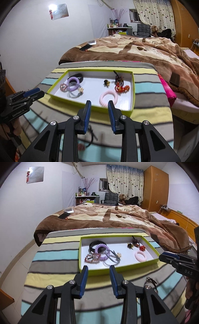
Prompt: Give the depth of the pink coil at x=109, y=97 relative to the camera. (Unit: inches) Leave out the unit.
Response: 8.5

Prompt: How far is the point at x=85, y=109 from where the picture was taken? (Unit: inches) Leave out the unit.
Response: 3.7

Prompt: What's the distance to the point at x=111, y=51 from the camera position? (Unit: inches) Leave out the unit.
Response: 26.8

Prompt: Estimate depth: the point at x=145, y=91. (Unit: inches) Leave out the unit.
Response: 8.0

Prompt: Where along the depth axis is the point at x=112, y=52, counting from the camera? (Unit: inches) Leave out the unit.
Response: 26.3

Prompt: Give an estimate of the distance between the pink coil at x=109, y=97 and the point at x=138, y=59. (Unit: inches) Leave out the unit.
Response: 17.8

